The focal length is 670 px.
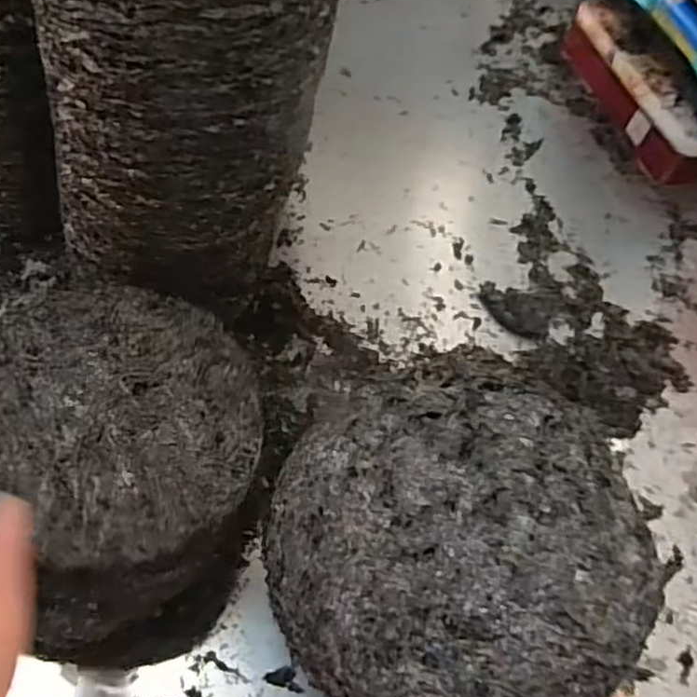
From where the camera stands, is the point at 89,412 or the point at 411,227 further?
the point at 411,227

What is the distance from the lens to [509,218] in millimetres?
807

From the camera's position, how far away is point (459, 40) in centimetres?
97.2

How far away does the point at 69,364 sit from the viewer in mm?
422

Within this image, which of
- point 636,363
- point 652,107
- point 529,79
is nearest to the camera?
point 636,363

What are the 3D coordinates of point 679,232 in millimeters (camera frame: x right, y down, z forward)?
(355, -128, 835)

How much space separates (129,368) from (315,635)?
0.204 metres

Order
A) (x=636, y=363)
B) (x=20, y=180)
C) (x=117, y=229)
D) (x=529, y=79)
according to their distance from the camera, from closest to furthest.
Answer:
(x=117, y=229), (x=20, y=180), (x=636, y=363), (x=529, y=79)

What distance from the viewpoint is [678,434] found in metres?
0.693

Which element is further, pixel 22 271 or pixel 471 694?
pixel 22 271

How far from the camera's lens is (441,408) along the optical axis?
415mm

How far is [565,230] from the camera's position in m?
0.811

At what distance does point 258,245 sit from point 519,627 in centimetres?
34.6

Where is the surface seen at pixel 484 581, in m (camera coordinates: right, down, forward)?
(0.067, 0.123, 0.372)

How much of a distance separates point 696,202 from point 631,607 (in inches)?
24.77

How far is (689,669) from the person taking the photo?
0.579 metres

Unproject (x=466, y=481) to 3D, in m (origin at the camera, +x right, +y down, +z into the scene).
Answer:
(0.062, 0.075, 0.396)

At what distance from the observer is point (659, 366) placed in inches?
28.70

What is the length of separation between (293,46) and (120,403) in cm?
24.9

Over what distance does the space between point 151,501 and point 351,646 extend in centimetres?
14.1

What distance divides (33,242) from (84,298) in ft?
0.927

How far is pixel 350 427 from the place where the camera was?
1.388 feet

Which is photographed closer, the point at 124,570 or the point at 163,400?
the point at 124,570
